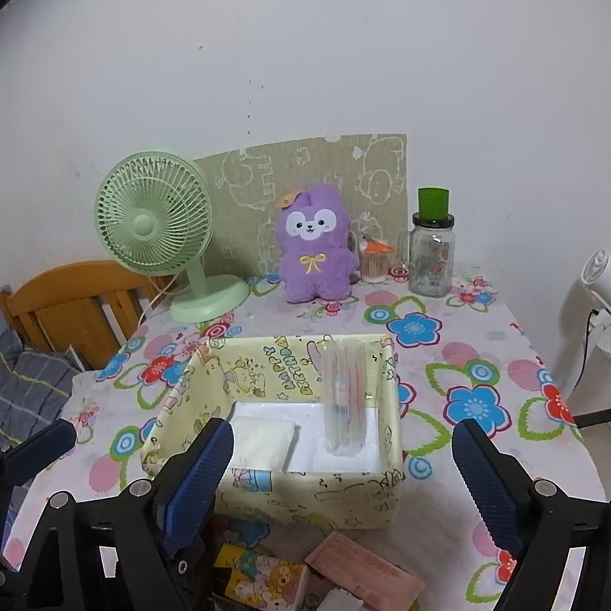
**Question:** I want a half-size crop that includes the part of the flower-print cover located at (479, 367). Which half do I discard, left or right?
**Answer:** Left.

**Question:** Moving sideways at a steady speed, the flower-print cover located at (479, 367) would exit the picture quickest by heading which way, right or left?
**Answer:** Right.

